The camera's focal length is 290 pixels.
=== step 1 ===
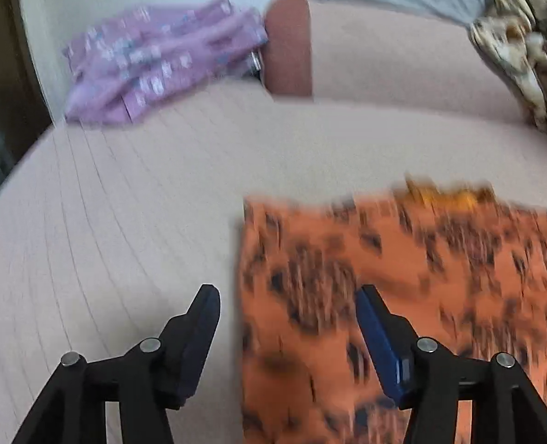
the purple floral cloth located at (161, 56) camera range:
47.4 cm
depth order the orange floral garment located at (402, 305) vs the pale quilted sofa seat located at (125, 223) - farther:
the pale quilted sofa seat
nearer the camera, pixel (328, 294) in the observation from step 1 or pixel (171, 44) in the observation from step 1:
pixel (328, 294) in the observation from step 1
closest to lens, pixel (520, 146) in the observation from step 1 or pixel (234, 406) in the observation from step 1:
pixel (234, 406) in the observation from step 1
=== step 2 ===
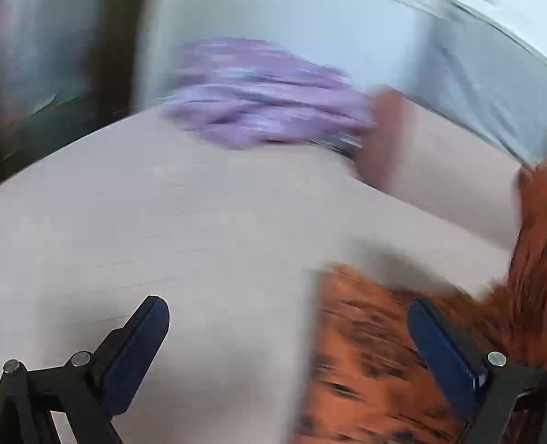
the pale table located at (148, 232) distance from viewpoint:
34.0 cm
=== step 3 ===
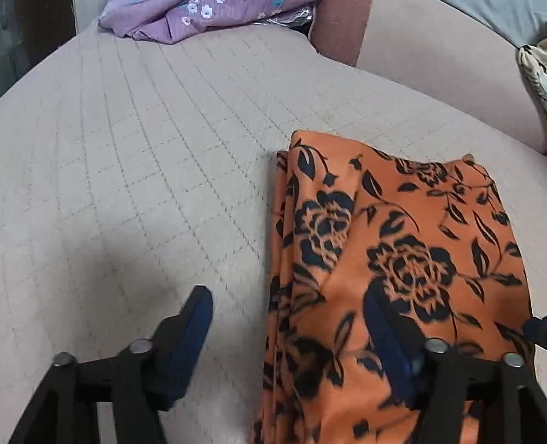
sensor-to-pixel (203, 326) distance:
9.9 cm
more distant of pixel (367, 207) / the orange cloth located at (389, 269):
pixel (367, 207)
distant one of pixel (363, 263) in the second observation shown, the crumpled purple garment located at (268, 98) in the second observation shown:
the crumpled purple garment located at (268, 98) in the second observation shown
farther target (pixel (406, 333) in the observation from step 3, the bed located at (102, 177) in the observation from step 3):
the bed located at (102, 177) in the observation from step 3
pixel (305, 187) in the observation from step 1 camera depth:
34.5 cm
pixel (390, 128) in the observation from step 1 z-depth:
46.6 cm
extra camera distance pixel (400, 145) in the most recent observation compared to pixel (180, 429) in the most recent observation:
22.0 cm
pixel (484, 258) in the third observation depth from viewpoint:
18.2 cm
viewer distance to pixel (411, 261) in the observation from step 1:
23.7 cm
